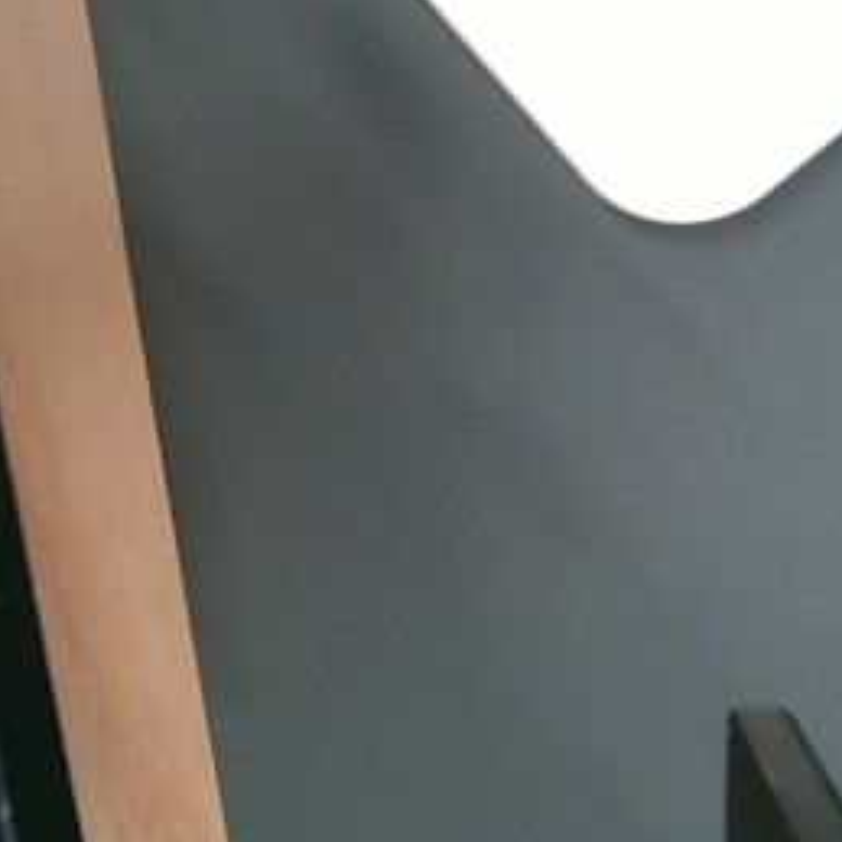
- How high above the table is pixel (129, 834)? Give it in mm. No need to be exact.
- 193 mm
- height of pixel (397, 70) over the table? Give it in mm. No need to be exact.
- 0 mm
